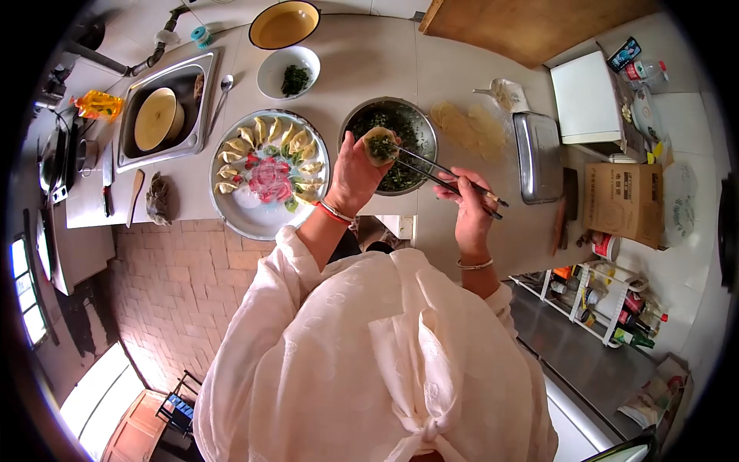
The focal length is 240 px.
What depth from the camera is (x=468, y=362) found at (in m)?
0.196

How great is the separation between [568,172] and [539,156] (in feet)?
0.706

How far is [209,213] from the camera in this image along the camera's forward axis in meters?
0.502

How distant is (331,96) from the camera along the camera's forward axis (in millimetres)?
504

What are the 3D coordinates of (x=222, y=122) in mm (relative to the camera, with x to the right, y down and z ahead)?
(-410, -293, 481)

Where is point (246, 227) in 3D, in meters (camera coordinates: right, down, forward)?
(-0.323, -0.013, 0.523)

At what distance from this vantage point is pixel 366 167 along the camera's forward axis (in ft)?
1.297

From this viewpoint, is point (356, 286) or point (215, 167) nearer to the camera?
point (356, 286)

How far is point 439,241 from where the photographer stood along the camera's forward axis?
598 millimetres

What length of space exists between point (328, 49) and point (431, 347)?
2.309ft

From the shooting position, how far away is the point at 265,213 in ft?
1.757

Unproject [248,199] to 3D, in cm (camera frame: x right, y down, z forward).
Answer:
(-31.8, -8.0, 52.4)

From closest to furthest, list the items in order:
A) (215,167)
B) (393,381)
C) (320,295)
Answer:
(393,381) → (320,295) → (215,167)

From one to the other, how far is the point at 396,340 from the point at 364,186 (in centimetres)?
25.7

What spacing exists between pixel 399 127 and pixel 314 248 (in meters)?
0.364

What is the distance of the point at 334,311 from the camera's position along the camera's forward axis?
0.222 m

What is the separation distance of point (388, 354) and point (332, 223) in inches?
9.05

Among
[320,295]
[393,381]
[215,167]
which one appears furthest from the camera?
[215,167]

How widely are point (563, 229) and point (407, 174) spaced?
2.091 feet

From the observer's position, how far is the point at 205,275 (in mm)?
1257

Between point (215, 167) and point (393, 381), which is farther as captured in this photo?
point (215, 167)

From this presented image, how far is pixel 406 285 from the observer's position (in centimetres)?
26.3

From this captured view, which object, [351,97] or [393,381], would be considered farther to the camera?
[351,97]
